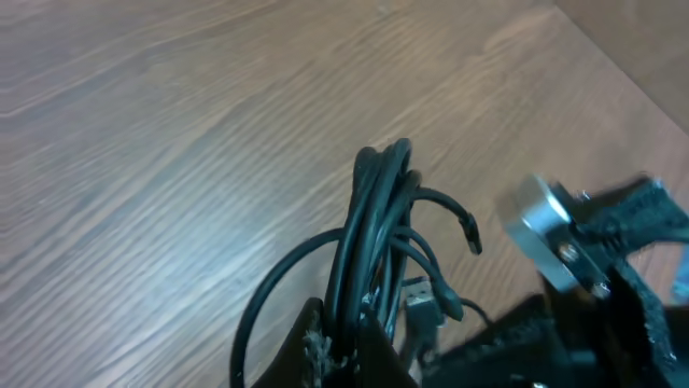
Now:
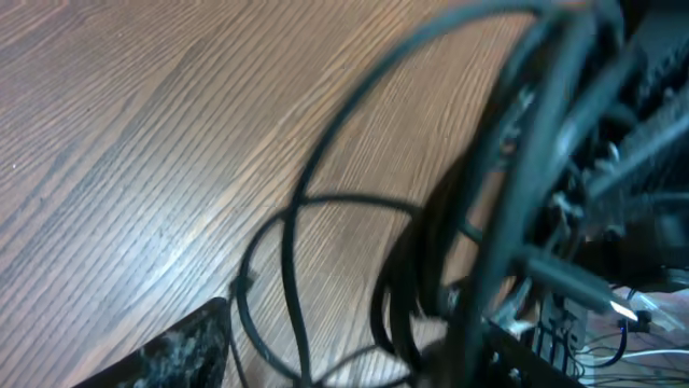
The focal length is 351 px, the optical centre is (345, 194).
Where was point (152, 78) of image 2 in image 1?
[193, 130]
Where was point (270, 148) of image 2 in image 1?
[292, 219]
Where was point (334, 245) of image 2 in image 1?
hidden
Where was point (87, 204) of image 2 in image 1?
[95, 251]
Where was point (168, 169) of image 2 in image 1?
[182, 227]
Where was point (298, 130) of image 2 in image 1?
[327, 204]
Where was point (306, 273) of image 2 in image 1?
hidden
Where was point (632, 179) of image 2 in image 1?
moved
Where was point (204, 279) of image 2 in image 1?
[185, 353]
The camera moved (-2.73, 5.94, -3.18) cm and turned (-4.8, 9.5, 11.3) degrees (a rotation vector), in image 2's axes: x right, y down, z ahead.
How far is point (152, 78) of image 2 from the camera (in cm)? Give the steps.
In image 1: (193, 130)
Lens distortion: small
Without the rotation = (193, 130) rotated by (4.8, -9.5, -11.3) degrees = (101, 132)
Disparity in y = 132 − 78 = 54 px
Pixels from centre = 132 − 194 = -62 px
Depth = (focal length × move down − pixels from centre × move ahead) ÷ disparity = (351 × 5.94 − (-62) × (-3.18)) ÷ 54 = (2084.94 − 197.16) ÷ 54 = 1887.78 ÷ 54 = 35.0 cm
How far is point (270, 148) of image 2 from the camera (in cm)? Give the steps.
In image 1: (292, 219)
Lens distortion: small
Without the rotation = (292, 219) rotated by (4.8, -9.5, -11.3) degrees = (234, 206)
Disparity in y = 206 − 148 = 58 px
Pixels from centre = 206 − 194 = 12 px
Depth = (focal length × move down − pixels from centre × move ahead) ÷ disparity = (351 × 5.94 − 12 × (-3.18)) ÷ 58 = (2084.94 − (-38.16)) ÷ 58 = 2123.1 ÷ 58 = 36.6 cm
